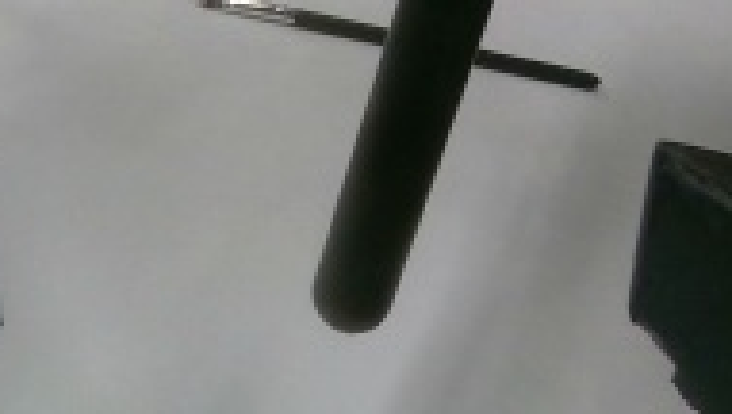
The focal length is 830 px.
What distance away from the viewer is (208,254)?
206 millimetres

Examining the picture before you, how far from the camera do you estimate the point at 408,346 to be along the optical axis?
204 mm

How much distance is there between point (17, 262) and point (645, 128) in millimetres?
218

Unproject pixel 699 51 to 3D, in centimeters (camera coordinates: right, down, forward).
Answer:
(13.5, -6.5, 36.3)

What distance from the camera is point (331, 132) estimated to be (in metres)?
0.26

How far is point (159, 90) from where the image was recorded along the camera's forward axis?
248 mm

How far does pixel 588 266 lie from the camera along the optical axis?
24.4cm

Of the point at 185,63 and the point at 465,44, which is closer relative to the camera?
the point at 465,44

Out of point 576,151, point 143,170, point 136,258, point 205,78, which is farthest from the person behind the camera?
point 576,151

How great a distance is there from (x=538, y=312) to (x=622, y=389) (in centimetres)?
2.6

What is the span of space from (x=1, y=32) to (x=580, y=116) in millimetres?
197

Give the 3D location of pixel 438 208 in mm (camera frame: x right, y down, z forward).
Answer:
(20, 0, 244)

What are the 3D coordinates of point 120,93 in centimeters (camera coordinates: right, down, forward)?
(-7.4, -3.4, 24.1)

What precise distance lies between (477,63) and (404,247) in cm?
20.2

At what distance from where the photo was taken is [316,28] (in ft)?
0.97

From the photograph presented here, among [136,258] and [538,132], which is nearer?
[136,258]

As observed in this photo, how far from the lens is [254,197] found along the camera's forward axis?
226mm

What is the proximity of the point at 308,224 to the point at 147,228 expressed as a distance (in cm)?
4.4

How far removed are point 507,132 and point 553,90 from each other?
3.9cm

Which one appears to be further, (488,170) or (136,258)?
(488,170)

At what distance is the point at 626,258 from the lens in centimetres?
25.1

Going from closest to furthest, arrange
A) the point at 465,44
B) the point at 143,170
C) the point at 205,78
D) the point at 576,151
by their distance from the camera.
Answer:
the point at 465,44, the point at 143,170, the point at 205,78, the point at 576,151

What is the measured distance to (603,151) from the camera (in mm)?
289
